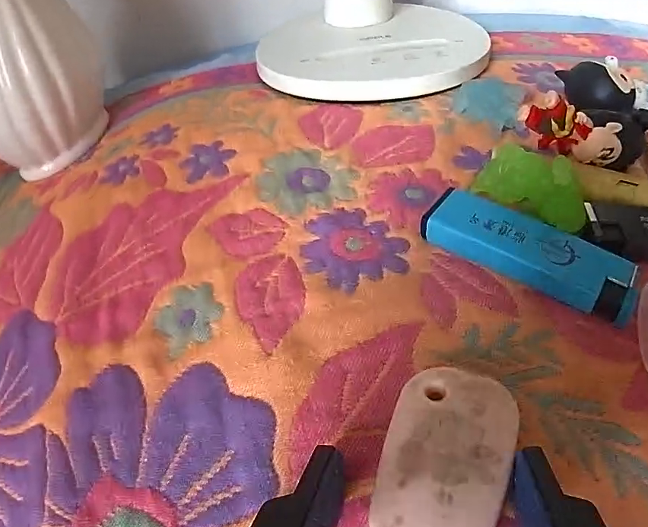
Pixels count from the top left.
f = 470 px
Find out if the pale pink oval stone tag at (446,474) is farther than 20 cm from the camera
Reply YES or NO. NO
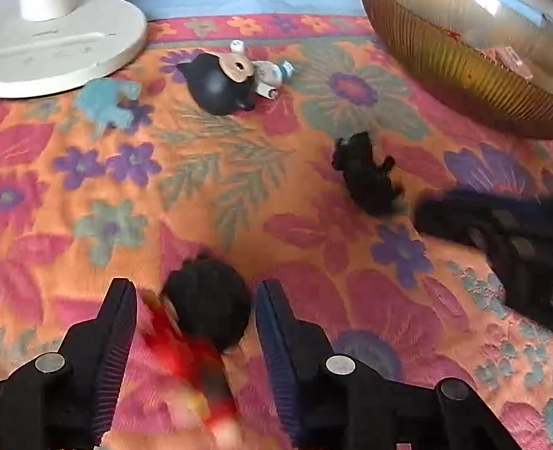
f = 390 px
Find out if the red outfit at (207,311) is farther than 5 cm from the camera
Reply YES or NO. YES
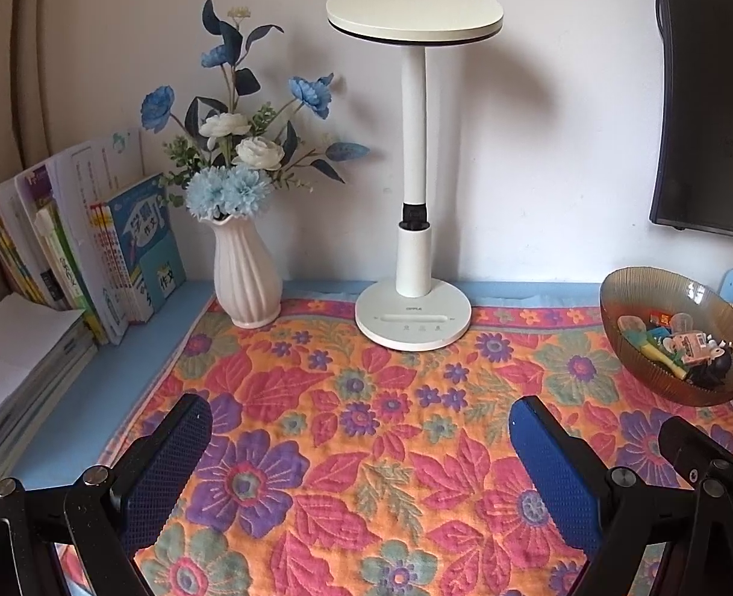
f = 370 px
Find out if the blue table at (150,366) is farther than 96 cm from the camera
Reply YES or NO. NO
